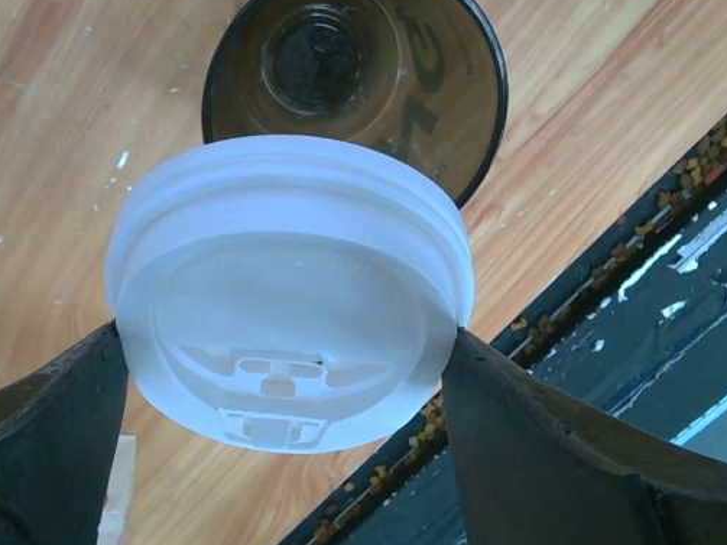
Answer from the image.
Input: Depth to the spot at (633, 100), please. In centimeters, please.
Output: I'd estimate 29.9 cm.
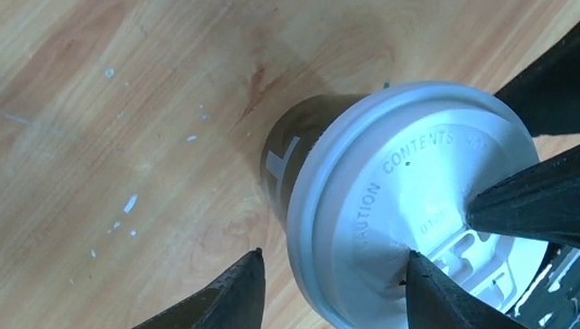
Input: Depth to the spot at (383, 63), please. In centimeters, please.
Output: I'd estimate 23.4 cm.
